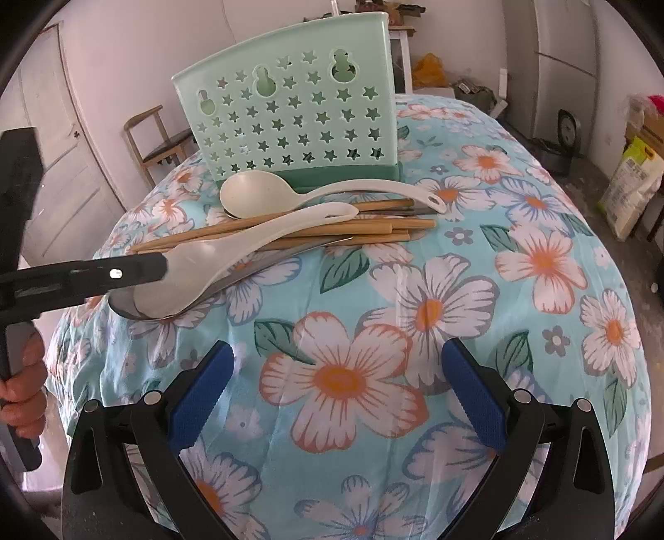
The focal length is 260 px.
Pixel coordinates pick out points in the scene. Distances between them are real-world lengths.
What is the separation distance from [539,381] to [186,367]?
0.174 m

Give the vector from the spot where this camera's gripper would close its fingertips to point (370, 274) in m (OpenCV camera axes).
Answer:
(0.016, -0.036, 0.008)

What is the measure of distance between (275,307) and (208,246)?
0.076 metres

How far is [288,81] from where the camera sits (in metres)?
0.141

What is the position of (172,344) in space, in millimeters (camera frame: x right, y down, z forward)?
(-99, 42, 123)

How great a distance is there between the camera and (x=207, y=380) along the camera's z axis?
8.0 cm

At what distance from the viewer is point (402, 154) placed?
229 millimetres

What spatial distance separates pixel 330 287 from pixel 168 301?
4.44 inches

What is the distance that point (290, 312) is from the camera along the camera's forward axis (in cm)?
12.9

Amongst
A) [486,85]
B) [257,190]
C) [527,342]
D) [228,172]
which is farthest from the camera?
[486,85]

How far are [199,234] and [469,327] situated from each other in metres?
0.189

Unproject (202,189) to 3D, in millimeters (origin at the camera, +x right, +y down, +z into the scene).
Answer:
(-155, -95, 249)

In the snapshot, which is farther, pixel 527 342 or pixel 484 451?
pixel 527 342

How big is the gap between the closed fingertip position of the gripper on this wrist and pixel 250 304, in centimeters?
5.4

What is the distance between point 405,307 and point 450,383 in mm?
44

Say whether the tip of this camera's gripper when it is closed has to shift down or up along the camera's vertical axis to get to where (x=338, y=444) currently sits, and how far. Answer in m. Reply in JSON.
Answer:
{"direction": "down", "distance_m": 0.029}

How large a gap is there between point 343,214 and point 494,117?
2.248 m

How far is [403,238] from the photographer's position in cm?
15.2

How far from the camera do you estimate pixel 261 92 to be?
0.149 meters

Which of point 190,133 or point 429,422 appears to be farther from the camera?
point 190,133

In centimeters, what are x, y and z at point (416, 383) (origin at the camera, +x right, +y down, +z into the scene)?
(3.2, 4.5, 9.5)

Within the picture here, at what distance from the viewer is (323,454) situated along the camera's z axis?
80 millimetres

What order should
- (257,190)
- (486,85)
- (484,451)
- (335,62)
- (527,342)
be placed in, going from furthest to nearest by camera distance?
1. (486,85)
2. (257,190)
3. (335,62)
4. (527,342)
5. (484,451)

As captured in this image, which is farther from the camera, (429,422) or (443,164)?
(443,164)

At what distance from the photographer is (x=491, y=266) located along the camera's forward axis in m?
0.126

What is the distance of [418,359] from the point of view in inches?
4.00

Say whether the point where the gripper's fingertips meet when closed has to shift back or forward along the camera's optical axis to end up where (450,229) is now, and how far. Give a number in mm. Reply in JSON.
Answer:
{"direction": "forward", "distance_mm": 21}
